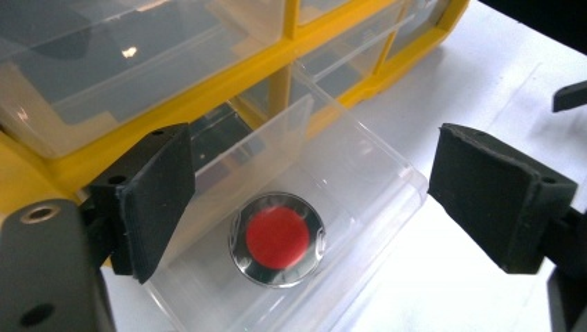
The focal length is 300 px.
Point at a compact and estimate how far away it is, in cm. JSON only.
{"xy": [276, 240], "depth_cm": 19.4}
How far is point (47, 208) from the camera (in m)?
0.07
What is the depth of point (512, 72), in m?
0.35
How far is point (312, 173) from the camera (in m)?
0.25
